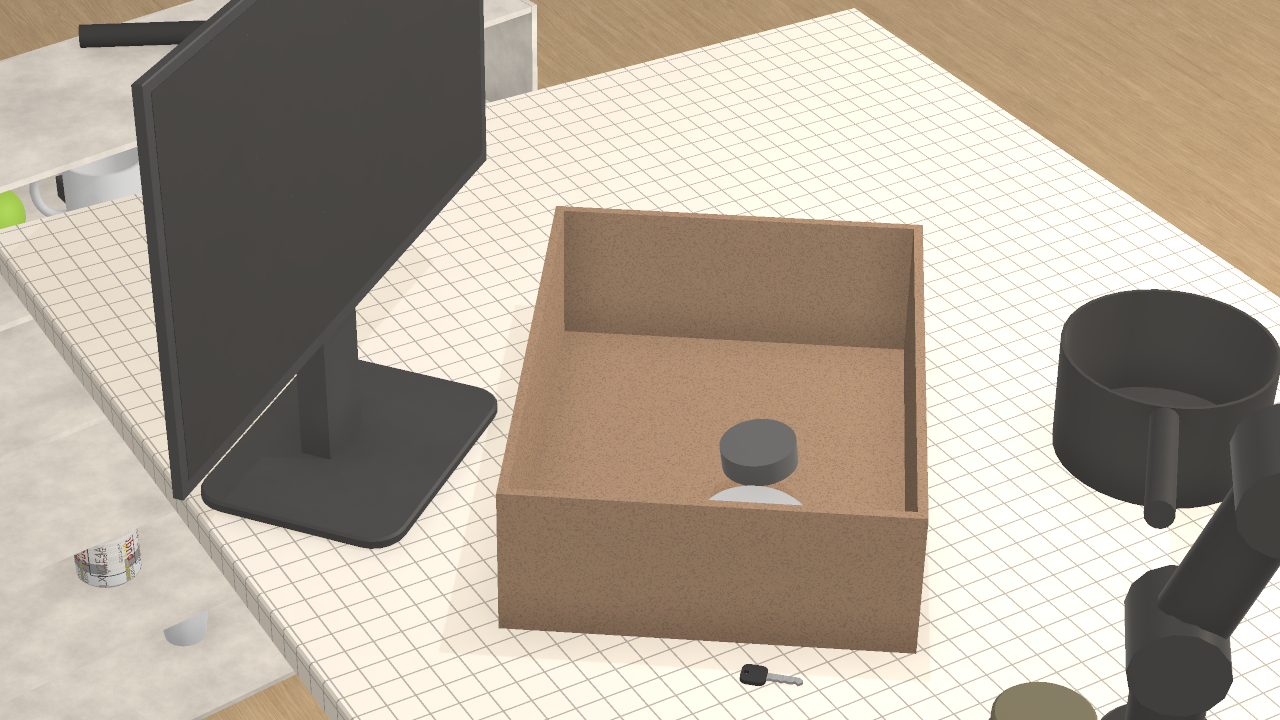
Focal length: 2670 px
Q1. What's the distance to the key near (762, 676) from the camera position, in cm? A rough figure will do.
A1. 187 centimeters

Q2. Between point (190, 717) and the pot near (1166, 369), which is nearer the lens?
A2. The pot near (1166, 369)

Q3. Next, the distance between the monitor near (290, 244) and the pot near (1166, 369). [cm] A rough figure will do.
A3. 74 centimeters

Q4. is point (1190, 603) more distant from the lens than point (95, 81)
Return a boolean.
A4. False

Q5. Distance of the cap near (759, 452) from the lens, in cm? A rough figure will do.
A5. 201 centimeters

